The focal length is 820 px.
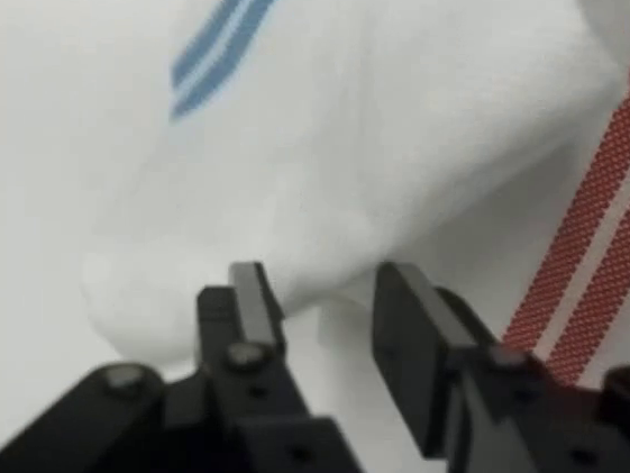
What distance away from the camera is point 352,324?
300mm

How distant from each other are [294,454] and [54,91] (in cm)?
27.5

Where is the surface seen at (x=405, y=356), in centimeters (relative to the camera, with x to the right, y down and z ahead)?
(1.7, 2.3, 16.4)

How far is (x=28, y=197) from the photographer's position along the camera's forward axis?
0.352 metres

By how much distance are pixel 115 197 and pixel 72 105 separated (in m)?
0.043

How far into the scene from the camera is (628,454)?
0.108m

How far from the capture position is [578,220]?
0.210 m

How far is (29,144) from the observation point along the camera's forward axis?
347 millimetres

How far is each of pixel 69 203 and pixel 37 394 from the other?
96mm

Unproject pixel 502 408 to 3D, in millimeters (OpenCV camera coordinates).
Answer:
(26, 24, 124)

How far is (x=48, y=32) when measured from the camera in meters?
0.332

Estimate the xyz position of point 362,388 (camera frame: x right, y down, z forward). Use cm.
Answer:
(1.6, 5.5, 30.6)

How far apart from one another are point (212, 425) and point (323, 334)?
18.9cm

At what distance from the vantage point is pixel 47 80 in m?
0.337

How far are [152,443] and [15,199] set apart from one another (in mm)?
270

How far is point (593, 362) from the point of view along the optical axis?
0.689 feet

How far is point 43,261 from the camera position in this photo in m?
0.355
